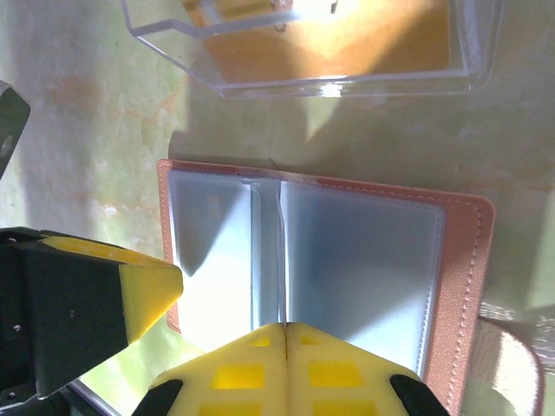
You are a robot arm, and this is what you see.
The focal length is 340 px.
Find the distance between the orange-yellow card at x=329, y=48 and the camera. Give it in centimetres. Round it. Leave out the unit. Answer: 11
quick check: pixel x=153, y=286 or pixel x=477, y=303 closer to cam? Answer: pixel x=477, y=303
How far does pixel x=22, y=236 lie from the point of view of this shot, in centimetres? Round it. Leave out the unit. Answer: 15
